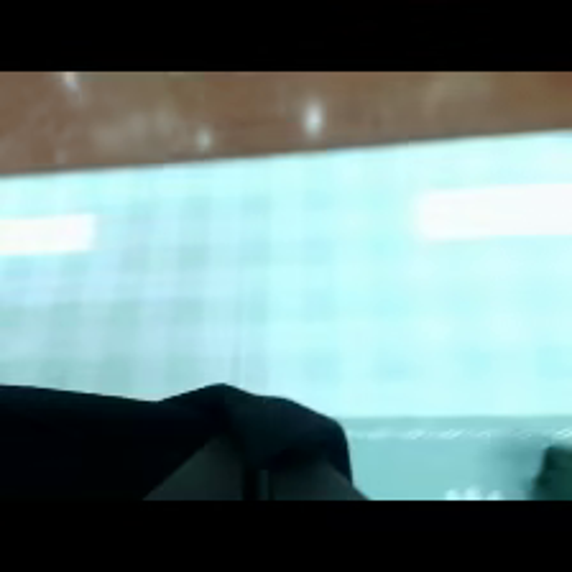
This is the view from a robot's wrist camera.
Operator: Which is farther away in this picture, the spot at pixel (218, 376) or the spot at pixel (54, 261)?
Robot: The spot at pixel (54, 261) is the farther one.
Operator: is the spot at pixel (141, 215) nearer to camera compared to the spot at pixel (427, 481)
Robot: no
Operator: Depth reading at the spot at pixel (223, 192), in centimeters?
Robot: 75.5cm or so.
